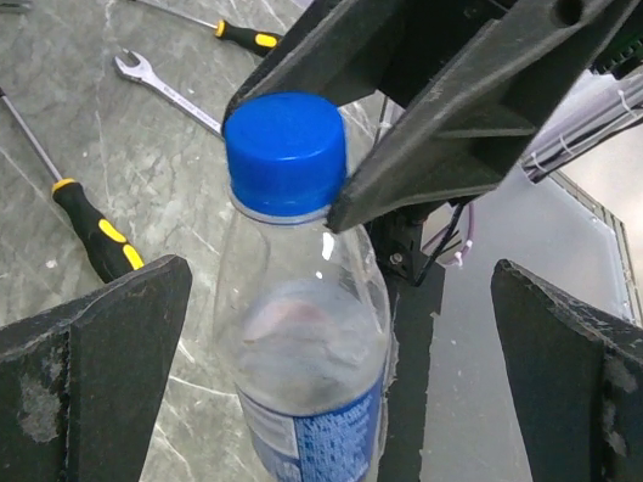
- gap fingertips the yellow-and-black-handled screwdriver located at column 116, row 259 (centimeters): 26.8
- side shift to align with the bottle located at column 302, row 302 (centimeters): 1.0 to the left
- forward distance from the fingertips along the tool axis to the spanner located at column 136, row 71 (centimeters): 31.6
